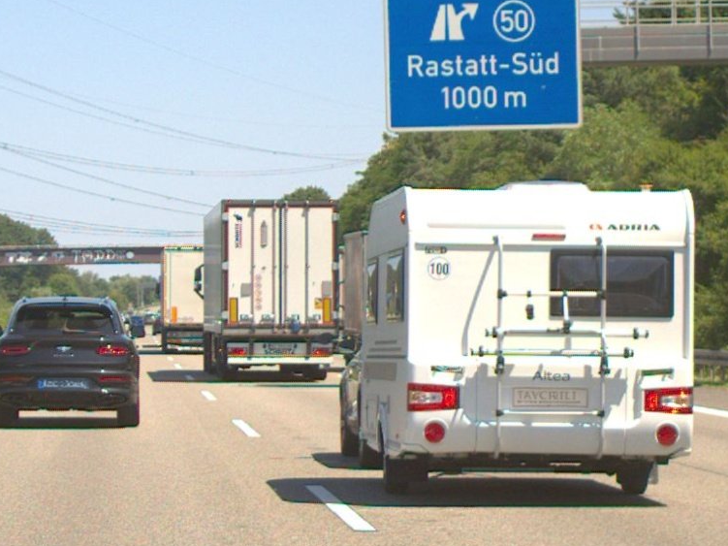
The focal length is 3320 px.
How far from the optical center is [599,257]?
24.8 meters

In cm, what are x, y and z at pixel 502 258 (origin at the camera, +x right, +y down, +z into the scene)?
(102, -10, 2471)

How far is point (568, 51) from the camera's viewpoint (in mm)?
68455

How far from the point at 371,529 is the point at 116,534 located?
1878 millimetres

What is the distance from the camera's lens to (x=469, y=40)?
68300 mm

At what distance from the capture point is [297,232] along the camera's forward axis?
7236 cm

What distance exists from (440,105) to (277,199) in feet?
18.8

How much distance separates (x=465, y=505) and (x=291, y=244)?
4664 centimetres

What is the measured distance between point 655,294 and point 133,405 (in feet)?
57.3

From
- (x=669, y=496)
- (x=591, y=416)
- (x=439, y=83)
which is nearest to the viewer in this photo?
(x=591, y=416)

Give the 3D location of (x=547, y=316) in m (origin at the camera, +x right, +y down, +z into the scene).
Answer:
(1.35, 0.32, 24.67)

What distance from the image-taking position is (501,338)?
24.7 meters

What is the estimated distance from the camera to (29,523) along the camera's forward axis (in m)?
23.4

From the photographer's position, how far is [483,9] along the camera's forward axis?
224 ft

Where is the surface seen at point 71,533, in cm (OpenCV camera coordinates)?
(-194, 173, 2200)

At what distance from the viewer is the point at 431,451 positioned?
86.0 ft

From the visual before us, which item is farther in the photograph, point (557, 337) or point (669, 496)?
point (669, 496)

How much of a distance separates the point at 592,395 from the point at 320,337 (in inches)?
1874

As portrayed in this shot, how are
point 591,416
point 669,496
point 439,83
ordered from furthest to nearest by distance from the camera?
point 439,83, point 669,496, point 591,416

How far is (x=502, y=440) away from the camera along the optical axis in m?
24.6

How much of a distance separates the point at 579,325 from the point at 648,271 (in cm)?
171
